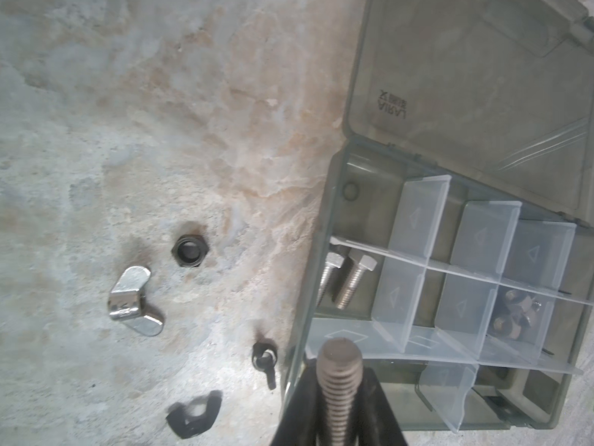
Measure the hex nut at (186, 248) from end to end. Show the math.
Actual size: about 2.1 cm
Opposite edges: (176, 242), (203, 258)
Size in the image = sqrt((203 - 176)^2 + (258 - 242)^2) = 31 px
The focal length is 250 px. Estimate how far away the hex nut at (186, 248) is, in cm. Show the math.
Distance = focal length * actual size / size in the image = 250 * 2.1 / 31 = 16.9 cm
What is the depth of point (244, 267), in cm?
20.3
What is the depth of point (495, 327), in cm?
27.9
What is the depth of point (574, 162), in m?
0.300
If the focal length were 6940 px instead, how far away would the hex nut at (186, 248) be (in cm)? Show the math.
Distance = focal length * actual size / size in the image = 6940 * 2.1 / 31 = 470.1 cm
